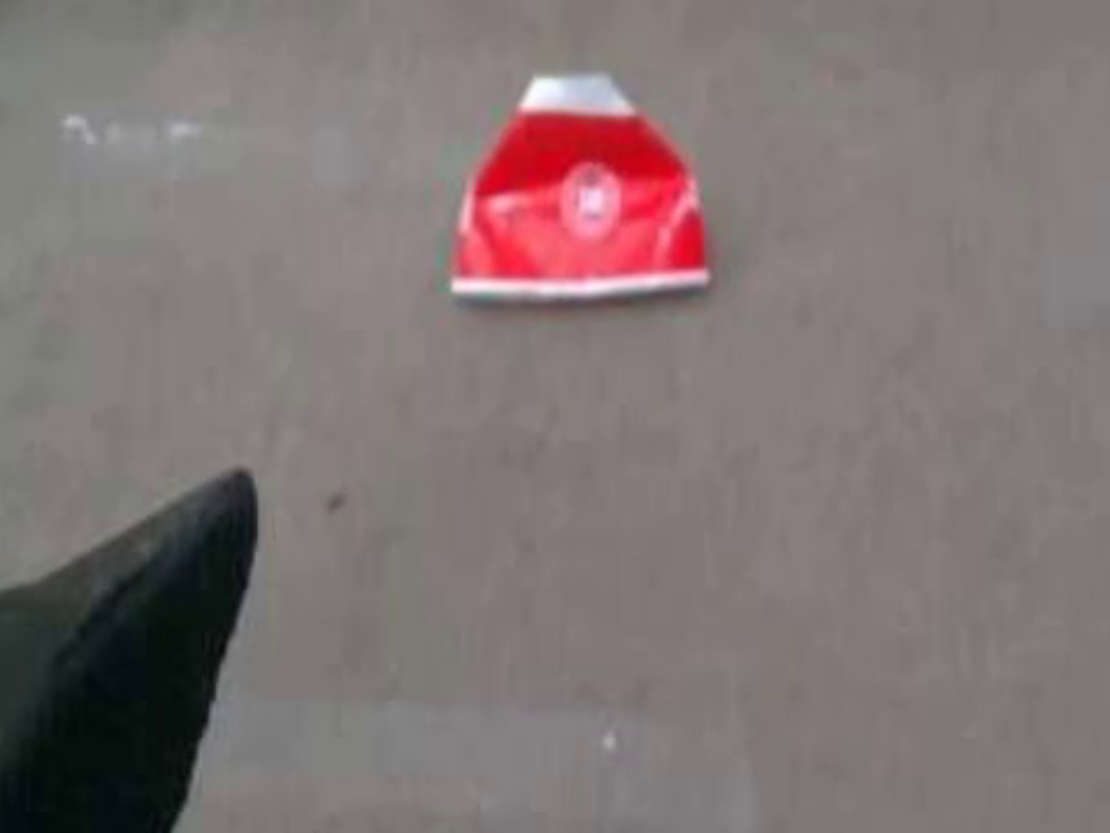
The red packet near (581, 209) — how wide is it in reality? 14.4 cm
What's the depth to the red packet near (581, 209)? 72.7 cm
